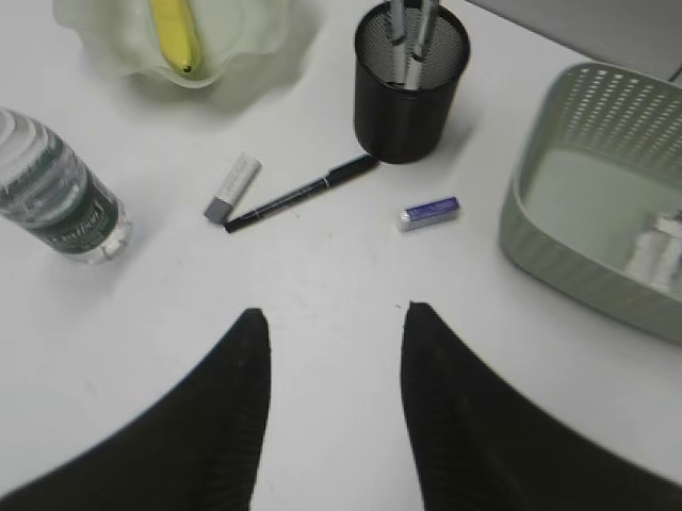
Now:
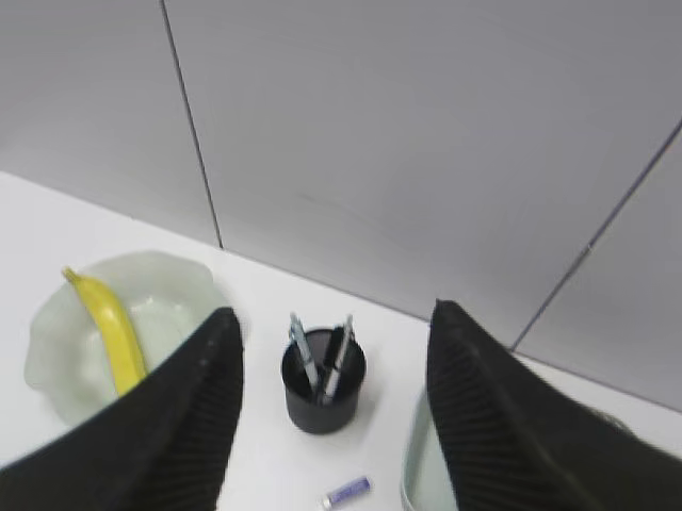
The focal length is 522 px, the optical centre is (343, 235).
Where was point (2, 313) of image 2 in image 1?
out of view
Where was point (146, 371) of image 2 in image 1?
[200, 47]
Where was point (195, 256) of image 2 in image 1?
out of view
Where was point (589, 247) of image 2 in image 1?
out of view
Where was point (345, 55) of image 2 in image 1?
out of view
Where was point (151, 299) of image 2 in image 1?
out of view
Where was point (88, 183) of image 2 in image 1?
out of view
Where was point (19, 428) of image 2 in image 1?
[50, 83]
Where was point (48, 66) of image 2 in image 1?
out of view
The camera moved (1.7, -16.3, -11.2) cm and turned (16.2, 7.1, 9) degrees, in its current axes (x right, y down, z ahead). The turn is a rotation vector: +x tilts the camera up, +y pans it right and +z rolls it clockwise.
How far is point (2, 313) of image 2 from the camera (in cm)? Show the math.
In image 1: out of view, so can't triangulate
Estimated depth ≈ 64.4 cm
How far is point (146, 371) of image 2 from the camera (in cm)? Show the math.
In image 1: (200, 47)
Lens distortion: small
With the camera's turn undone = (200, 47) rotated by (-16.2, -7.1, -9) degrees = (121, 226)
Shift in y = 226 - 371 = -145 px
Pixels from centre = 226 - 235 = -9 px
Depth = (focal length * move down - pixels from centre * move ahead) / shift = (522 * (-16.3) - (-9) * (-11.2)) / (-145) = (-8508.6 - 100.8) / (-145) = -8609.4 / (-145) = 59.4 cm
